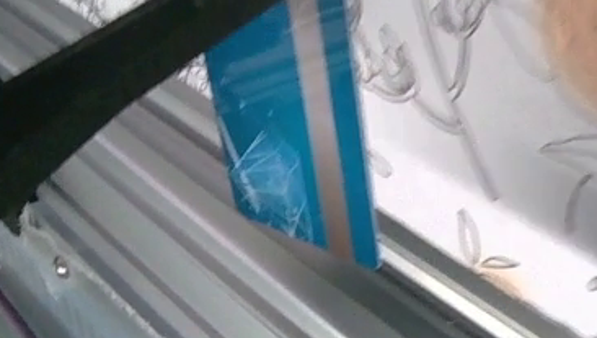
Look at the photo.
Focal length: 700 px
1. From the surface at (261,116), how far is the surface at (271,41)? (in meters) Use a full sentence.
The surface at (271,41) lies at a distance from the surface at (261,116) of about 0.019 m.
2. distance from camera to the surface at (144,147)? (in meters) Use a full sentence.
The distance from the camera to the surface at (144,147) comes out to 0.225 m.
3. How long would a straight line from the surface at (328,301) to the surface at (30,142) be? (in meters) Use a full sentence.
Measured in 3D, the distance from the surface at (328,301) to the surface at (30,142) is 0.081 m.
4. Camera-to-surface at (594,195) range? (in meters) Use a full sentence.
The surface at (594,195) has a depth from the camera of 0.102 m.
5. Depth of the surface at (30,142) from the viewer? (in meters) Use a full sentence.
The surface at (30,142) appears at a camera distance of 0.117 m.
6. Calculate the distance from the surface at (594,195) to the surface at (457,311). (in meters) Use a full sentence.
The Euclidean distance from the surface at (594,195) to the surface at (457,311) measures 0.045 m.
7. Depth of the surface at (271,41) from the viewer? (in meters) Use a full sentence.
From the look of it, the surface at (271,41) is 0.150 m from the camera.
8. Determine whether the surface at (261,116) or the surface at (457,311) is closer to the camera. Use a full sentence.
Comparing the surface at (261,116) and the surface at (457,311), the smaller distance from the camera belongs to the surface at (457,311).
